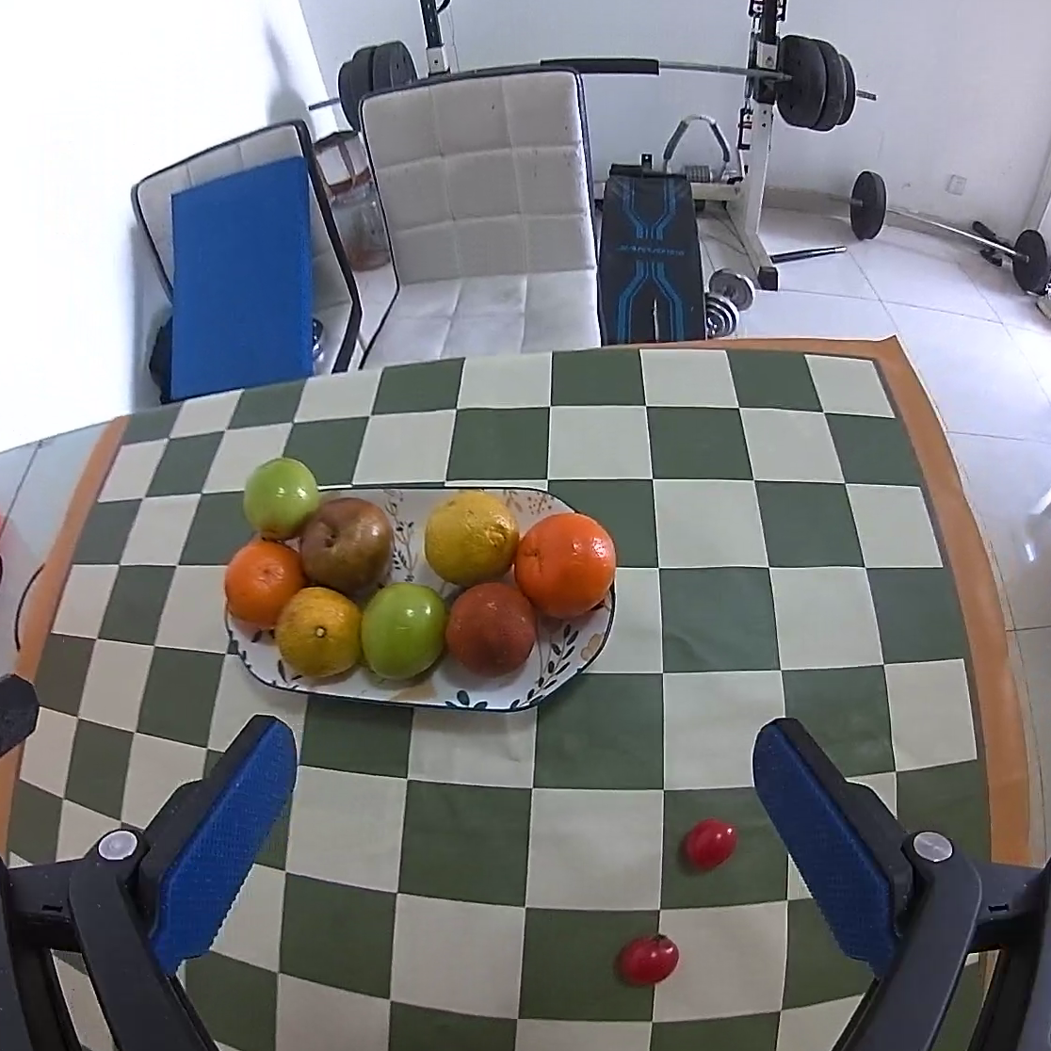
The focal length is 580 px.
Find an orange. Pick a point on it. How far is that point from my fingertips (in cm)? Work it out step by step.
Where the fingertips would meet: at (526, 718), depth ≈ 12.9 cm
Orange: at (565, 558), depth ≈ 33.9 cm
Ahead = object depth - fingertip depth = 33.9 - 12.9 = 21.0 cm
Right of the fingertips ≈ 2.4 cm
Down from the fingertips ≈ -3.6 cm
Distance = sqrt(ahead^2 + right^2 + down^2) = sqrt(21.0^2 + 2.4^2 + (-3.6)^2) = 21.4 cm
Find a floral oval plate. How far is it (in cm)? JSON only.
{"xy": [565, 648], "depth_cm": 36.5}
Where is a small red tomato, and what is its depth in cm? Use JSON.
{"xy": [649, 958], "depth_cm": 26.1}
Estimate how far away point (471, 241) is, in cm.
100.2
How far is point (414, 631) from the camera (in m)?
0.340
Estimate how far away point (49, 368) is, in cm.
71.4
